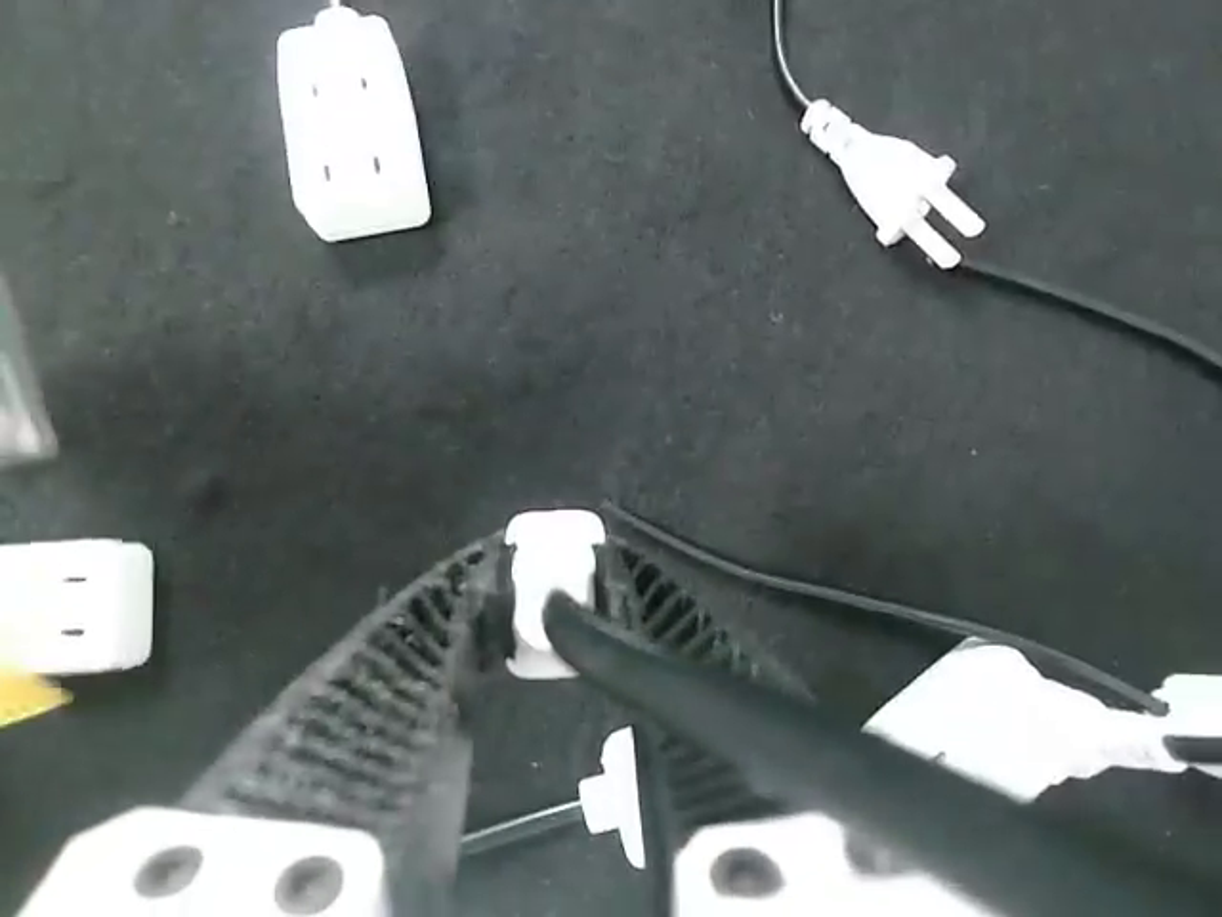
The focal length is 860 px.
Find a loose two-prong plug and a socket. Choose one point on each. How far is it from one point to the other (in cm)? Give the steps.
Loose two-prong plug: at (894, 182), depth: about 21.1 cm
Socket: at (65, 608), depth: about 19.7 cm
Offset across the image: about 21.7 cm
Depth offset = 21.1 - 19.7 = 1.4 cm
Straight-line distance = sqrt(offset across the image^2 + depth offset^2) = sqrt(21.7^2 + 1.4^2) = 21.7 cm
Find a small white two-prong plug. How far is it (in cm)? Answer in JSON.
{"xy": [552, 558], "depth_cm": 12.7}
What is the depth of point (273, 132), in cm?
22.7
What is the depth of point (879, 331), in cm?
21.8
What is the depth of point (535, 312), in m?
0.221
